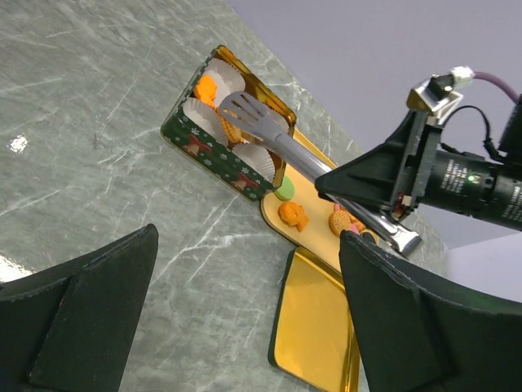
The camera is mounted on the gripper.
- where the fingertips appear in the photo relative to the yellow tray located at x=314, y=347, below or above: above
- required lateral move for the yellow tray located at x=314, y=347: right
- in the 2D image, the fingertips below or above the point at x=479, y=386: above
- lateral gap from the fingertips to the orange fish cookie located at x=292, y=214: right by 54 millimeters
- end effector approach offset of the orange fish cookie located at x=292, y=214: 218 millimeters
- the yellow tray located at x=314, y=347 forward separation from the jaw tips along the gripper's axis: 44 millimeters
